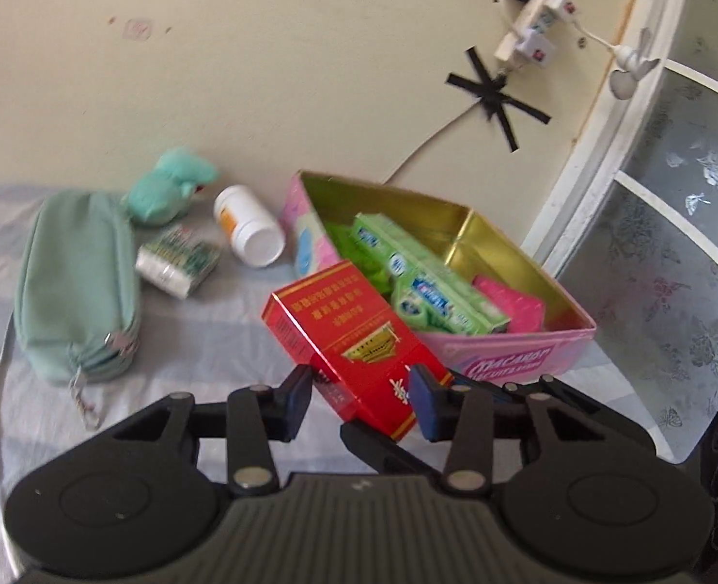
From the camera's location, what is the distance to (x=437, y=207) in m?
0.548

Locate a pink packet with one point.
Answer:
(514, 307)

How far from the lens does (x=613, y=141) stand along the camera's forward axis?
0.542 meters

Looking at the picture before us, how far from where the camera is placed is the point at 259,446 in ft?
0.232

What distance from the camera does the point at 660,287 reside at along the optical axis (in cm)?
47.9

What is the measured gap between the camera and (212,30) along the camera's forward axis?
0.315 metres

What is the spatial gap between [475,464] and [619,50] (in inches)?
23.23

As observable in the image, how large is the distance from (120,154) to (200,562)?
487 millimetres

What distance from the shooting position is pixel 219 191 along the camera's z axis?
17.95 inches

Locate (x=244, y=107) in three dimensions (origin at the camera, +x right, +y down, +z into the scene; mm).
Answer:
(-143, -230, 394)

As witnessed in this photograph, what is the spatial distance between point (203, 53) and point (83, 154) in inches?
8.08

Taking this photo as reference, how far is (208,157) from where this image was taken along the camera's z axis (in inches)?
16.56

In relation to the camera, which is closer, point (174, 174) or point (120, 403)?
point (120, 403)

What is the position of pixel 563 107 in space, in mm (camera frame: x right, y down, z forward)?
(379, -339, 527)

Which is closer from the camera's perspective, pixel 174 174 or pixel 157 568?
pixel 157 568

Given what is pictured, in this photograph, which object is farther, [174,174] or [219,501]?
[174,174]

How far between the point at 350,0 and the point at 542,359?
46.7 centimetres

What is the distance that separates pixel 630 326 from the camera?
538 mm
